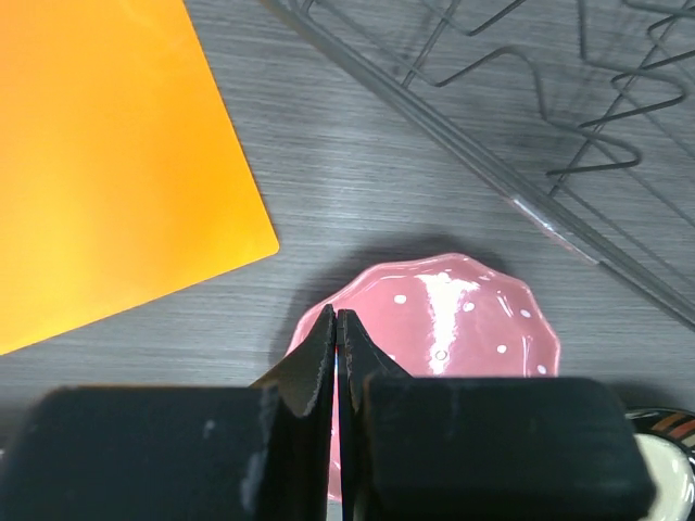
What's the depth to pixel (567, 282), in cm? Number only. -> 30
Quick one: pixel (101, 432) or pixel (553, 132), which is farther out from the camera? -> pixel (553, 132)
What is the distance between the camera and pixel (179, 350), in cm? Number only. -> 28
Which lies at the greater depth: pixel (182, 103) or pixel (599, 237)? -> pixel (599, 237)
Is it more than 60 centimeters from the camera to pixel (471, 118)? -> No.
